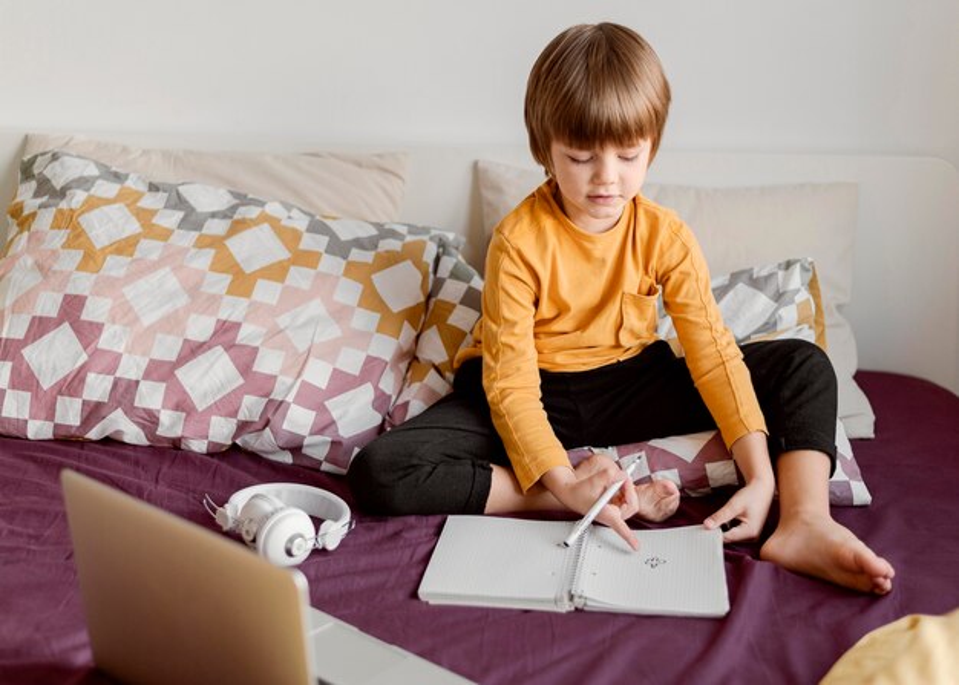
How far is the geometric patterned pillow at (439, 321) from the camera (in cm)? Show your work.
Endpoints: (446, 234), (395, 426)
True span ≈ 31.2 cm
Span in the image = √((446 − 395)² + (426 − 234)²) = 199 px
Focal length ≈ 1090 px
Distance from the camera = focal length × true span ÷ span in the image = 1090 × 31.2 ÷ 199 = 170.9 cm
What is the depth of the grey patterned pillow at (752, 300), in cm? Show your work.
Endpoints: (659, 310), (823, 303)
True span ≈ 26.0 cm
Span in the image = √((823 − 659)² + (310 − 303)²) = 164 px
Distance from the camera = focal length × true span ÷ span in the image = 1090 × 26.0 ÷ 164 = 172.8 cm
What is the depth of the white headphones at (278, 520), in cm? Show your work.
Endpoints: (207, 511), (351, 511)
True span ≈ 17.8 cm
Span in the image = 351 − 207 = 144 px
Distance from the camera = focal length × true span ÷ span in the image = 1090 × 17.8 ÷ 144 = 134.7 cm
